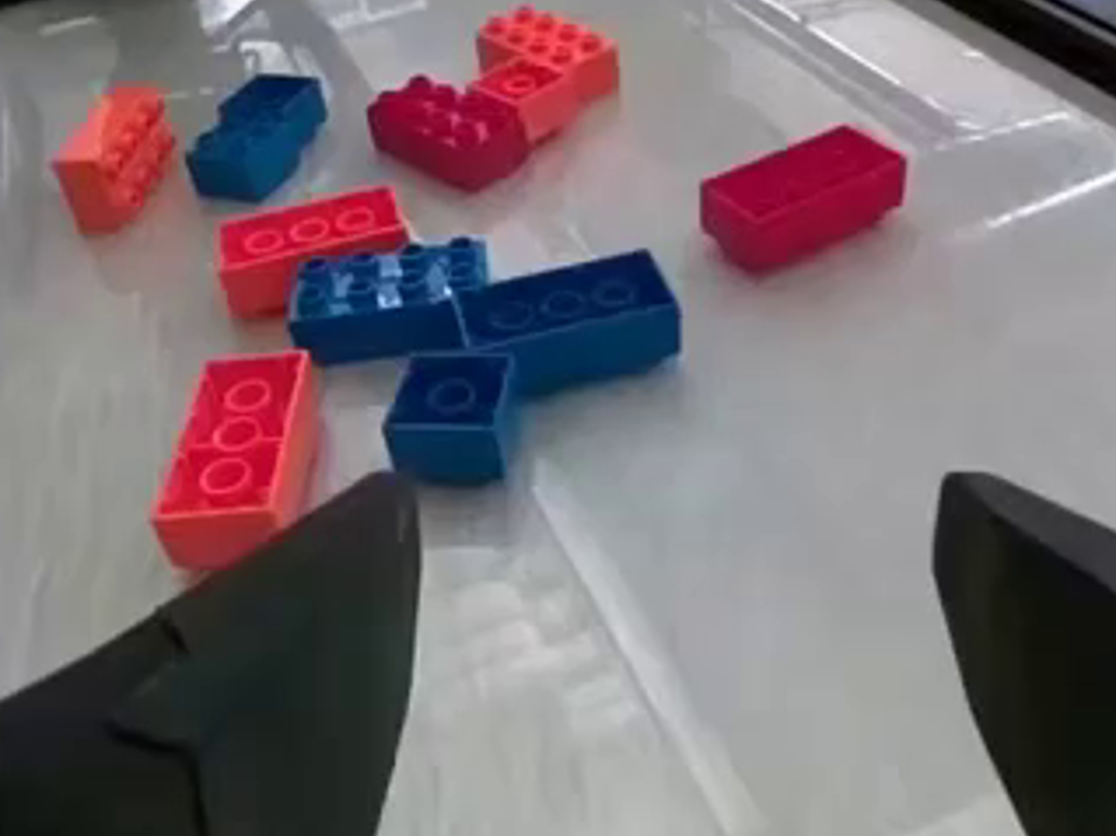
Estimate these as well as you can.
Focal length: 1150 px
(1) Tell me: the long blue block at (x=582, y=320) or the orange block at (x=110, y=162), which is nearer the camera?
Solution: the long blue block
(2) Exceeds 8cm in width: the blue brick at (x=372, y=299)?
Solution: no
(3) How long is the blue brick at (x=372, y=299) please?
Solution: 5.4cm
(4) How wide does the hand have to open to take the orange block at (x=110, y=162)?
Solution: 3.4cm
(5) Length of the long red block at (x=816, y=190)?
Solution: 7.0cm
